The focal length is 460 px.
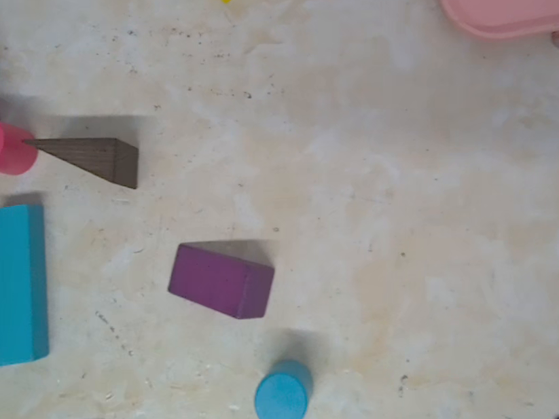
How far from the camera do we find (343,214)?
0.285 meters

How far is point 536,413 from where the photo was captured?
259 mm

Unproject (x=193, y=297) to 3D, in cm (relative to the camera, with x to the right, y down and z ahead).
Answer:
(-5.0, 4.8, 28.9)

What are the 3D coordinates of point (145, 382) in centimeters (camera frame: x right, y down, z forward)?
(-8.0, 9.8, 30.1)

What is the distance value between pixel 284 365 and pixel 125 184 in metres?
0.141

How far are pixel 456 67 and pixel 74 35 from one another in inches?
10.21

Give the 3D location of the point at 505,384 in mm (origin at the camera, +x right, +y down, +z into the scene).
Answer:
(134, 95, 263)

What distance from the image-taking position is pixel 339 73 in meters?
0.290

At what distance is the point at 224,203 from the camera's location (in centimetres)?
29.9

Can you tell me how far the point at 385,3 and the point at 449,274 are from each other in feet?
0.552

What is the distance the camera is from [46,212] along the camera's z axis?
1.047 feet

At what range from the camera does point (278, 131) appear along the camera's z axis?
0.968 ft

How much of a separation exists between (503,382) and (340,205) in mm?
136

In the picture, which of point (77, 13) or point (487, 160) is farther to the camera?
point (77, 13)

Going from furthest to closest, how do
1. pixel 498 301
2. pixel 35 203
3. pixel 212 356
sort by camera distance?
pixel 35 203
pixel 212 356
pixel 498 301

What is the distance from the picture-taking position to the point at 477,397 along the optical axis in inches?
10.44

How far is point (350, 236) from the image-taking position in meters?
0.283

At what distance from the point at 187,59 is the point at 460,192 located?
0.196m

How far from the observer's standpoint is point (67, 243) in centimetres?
31.5

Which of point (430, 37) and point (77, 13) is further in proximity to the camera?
point (77, 13)

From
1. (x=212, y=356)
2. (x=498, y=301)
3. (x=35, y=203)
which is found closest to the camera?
(x=498, y=301)

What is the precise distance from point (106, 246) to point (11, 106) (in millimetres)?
114

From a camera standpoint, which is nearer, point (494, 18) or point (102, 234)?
point (494, 18)
